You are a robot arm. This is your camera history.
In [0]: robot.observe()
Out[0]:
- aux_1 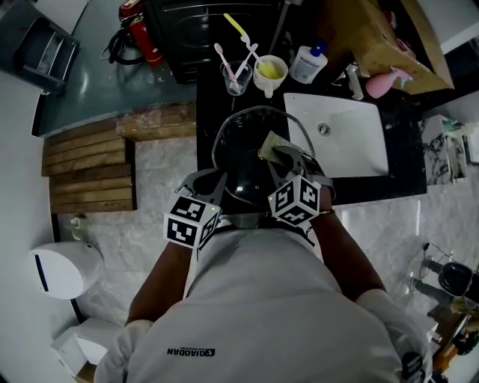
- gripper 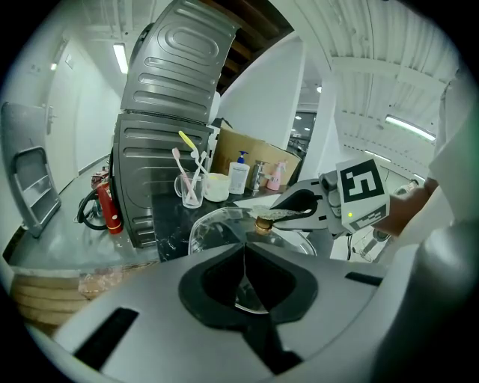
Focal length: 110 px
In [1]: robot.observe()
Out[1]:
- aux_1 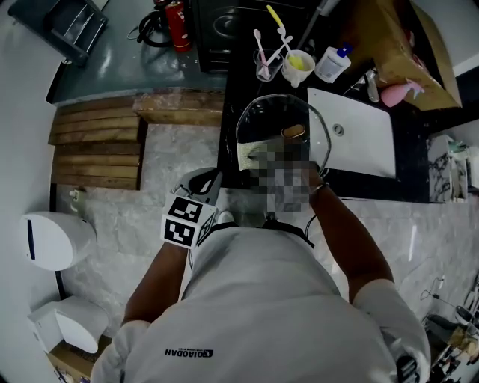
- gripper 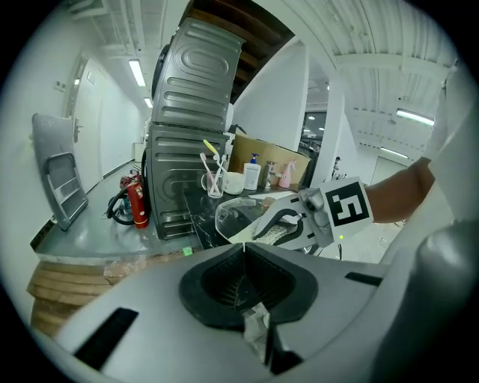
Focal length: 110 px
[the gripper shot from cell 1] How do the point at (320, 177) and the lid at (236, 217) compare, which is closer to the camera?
lid at (236, 217)
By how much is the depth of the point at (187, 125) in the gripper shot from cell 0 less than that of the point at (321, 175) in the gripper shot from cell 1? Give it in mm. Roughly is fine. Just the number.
1099
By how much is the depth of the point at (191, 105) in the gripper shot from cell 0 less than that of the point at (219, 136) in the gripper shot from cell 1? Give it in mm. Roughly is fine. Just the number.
239
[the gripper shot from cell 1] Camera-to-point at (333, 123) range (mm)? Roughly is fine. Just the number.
1366
